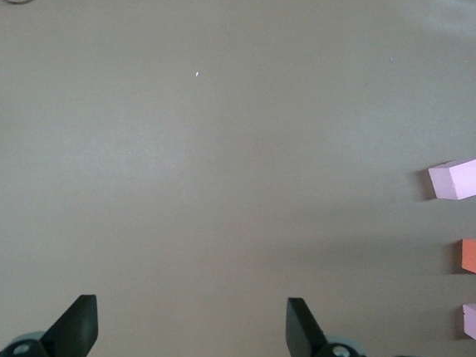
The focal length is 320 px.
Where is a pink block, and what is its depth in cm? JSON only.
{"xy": [453, 177], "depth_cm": 57.2}
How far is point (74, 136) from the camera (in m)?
0.66
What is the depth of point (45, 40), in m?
0.66
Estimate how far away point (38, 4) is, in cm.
65.3
